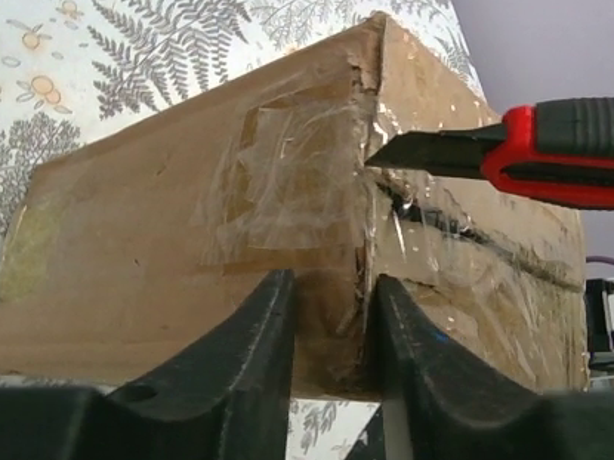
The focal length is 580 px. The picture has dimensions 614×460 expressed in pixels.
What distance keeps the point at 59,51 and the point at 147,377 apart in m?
0.290

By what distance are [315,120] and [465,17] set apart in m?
0.675

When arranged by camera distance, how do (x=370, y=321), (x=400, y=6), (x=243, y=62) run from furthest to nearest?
(x=400, y=6), (x=243, y=62), (x=370, y=321)

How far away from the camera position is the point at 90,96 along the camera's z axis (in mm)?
331

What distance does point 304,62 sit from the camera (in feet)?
0.544

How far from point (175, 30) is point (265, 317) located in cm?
31.9

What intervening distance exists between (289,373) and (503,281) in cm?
12.4

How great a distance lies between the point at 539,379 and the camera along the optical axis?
0.644 ft

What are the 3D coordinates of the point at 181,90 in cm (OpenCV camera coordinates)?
(-8.1, -9.0, 37.9)

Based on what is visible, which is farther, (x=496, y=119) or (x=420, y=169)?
(x=496, y=119)

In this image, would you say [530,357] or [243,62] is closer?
[530,357]

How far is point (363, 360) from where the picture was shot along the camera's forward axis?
0.418 feet

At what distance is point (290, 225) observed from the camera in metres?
0.148

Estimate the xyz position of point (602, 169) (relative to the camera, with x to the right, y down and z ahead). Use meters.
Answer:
(0.069, -0.014, 0.131)

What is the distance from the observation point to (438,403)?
68 mm

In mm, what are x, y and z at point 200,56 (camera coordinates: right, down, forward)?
(-72, -117, 394)

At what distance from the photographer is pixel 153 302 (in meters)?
0.181

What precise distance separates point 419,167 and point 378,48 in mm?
36

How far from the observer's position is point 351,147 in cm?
14.1

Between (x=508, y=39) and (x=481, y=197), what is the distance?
2.065 ft

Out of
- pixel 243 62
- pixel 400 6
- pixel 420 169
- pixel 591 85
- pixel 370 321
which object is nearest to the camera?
pixel 370 321

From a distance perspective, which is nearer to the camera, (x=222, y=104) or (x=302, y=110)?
(x=302, y=110)

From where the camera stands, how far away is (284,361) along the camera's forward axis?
89 mm
